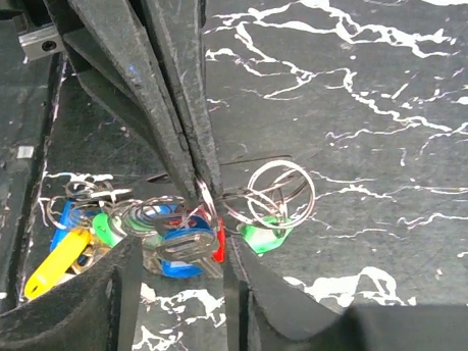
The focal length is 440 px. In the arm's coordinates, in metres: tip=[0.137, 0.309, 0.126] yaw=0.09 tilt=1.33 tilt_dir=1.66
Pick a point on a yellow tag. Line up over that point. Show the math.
Yellow tag: at (71, 243)
Going straight down, the gripper lands at: (188, 309)
Offset right in the picture ≈ -0.066 m
Offset up in the picture ≈ 0.035 m
Picture right, in the arm's axes = (cos(yaw), sin(yaw)) = (cos(0.09), sin(0.09)) = (0.996, 0.090)
Picture up, in the arm's axes = (-sin(yaw), cos(yaw)) = (-0.090, 0.996)
Move = offset right × picture right + offset up × picture up = -0.066 × (0.996, 0.090) + 0.035 × (-0.090, 0.996) = (-0.069, 0.029) m
Goal = tip + move = (0.137, 0.309) + (-0.069, 0.029) = (0.068, 0.338) m
Length of the move = √((-0.069)² + 0.029²) = 0.075 m
Lined up to begin with (within 0.02 m)? 0.075 ≥ 0.02, so no
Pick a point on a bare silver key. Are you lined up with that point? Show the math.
Bare silver key: at (189, 248)
Going straight down, the gripper lands at: (188, 309)
Offset right in the picture ≈ 0.002 m
Offset up in the picture ≈ 0.008 m
Picture right, in the arm's axes = (cos(yaw), sin(yaw)) = (cos(0.09), sin(0.09)) = (0.996, 0.090)
Picture up, in the arm's axes = (-sin(yaw), cos(yaw)) = (-0.090, 0.996)
Move = offset right × picture right + offset up × picture up = 0.002 × (0.996, 0.090) + 0.008 × (-0.090, 0.996) = (0.001, 0.008) m
Goal = tip + move = (0.137, 0.309) + (0.001, 0.008) = (0.138, 0.317) m
Length of the move = √(0.001² + 0.008²) = 0.008 m
Lined up (within 0.02 m)? 0.008 < 0.02, so yes
